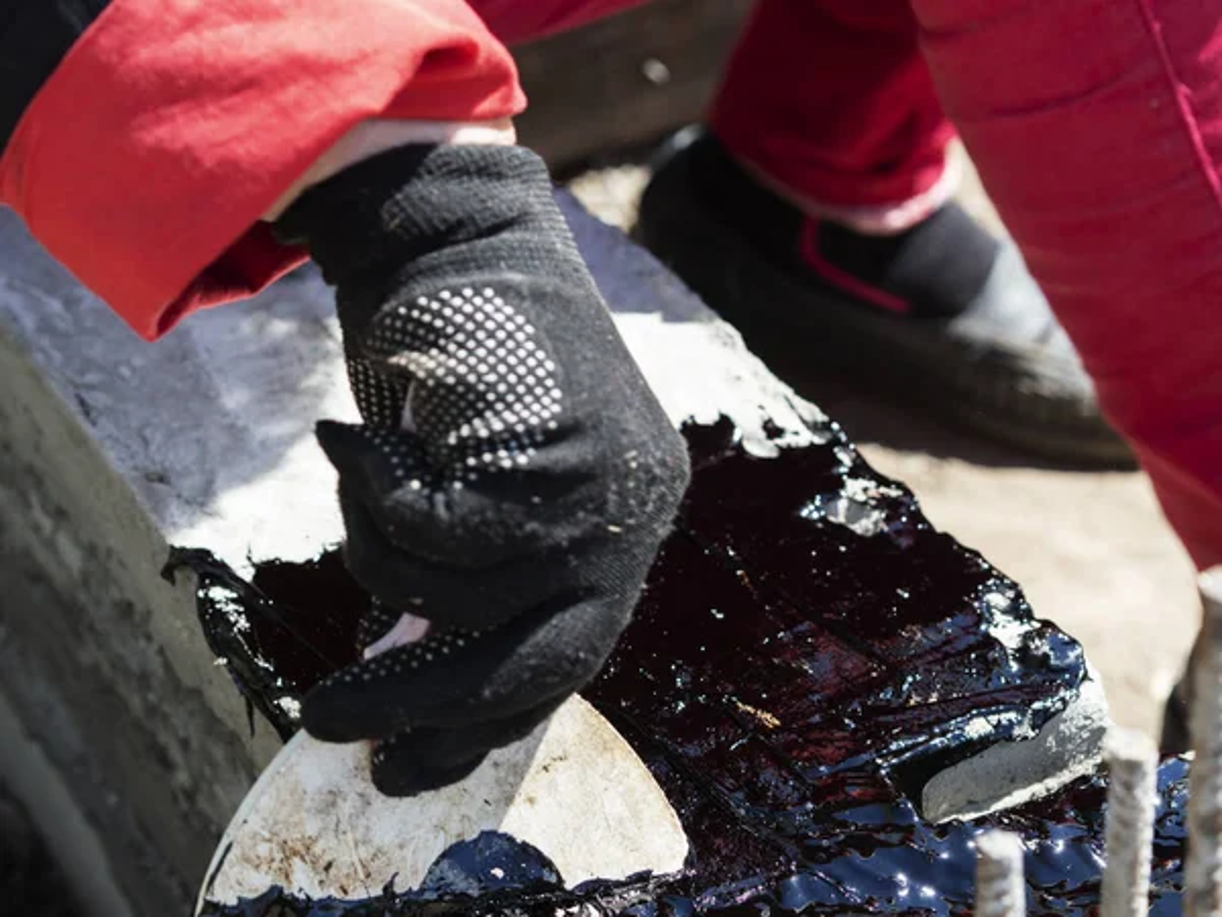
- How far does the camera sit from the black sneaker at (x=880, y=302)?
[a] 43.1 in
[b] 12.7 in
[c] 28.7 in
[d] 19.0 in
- [a]
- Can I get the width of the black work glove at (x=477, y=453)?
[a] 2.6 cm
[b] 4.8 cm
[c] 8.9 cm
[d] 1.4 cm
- [c]
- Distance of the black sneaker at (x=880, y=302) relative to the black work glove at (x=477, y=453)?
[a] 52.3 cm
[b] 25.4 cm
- [a]
